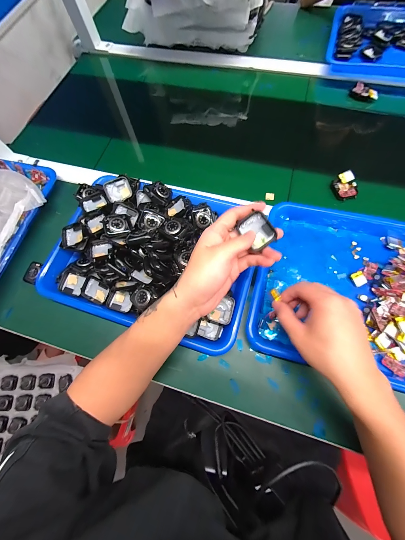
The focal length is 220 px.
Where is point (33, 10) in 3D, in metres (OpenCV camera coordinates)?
(-0.722, -1.106, 0.948)

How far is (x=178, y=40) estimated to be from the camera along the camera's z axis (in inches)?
22.53

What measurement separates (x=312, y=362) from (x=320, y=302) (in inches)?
2.61

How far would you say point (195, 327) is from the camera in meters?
0.320

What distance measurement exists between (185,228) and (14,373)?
0.655m

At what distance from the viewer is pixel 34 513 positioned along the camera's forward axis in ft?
0.639

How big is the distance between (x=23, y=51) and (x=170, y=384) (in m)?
1.501

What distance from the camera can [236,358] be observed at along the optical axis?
331 mm

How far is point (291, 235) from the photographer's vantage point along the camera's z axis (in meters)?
0.388

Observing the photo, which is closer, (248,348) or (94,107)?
(248,348)

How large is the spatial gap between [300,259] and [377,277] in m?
0.113

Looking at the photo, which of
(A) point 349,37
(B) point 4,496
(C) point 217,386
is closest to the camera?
(B) point 4,496

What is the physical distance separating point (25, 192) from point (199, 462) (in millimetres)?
550

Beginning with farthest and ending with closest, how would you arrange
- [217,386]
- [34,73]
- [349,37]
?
[34,73] → [349,37] → [217,386]

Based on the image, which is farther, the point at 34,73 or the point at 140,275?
the point at 34,73

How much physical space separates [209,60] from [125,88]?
29.4 centimetres

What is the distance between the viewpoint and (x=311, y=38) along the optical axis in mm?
603

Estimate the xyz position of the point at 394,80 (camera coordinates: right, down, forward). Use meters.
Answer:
(0.437, -0.430, 0.506)

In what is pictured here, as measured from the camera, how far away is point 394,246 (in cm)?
35.9

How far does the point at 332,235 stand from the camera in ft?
1.247

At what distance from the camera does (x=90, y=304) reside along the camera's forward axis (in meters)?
0.351

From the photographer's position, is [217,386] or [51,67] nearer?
[217,386]

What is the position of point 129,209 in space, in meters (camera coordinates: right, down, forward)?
(-0.120, -0.100, 0.368)
